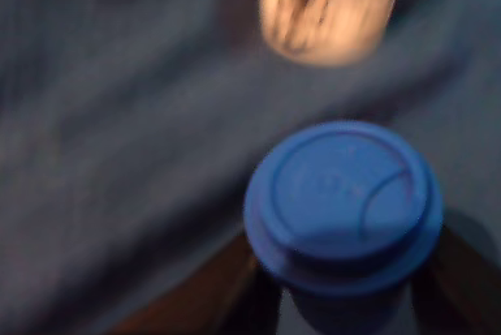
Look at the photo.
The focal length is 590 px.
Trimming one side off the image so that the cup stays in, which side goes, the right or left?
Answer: left
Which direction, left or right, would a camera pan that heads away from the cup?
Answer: left
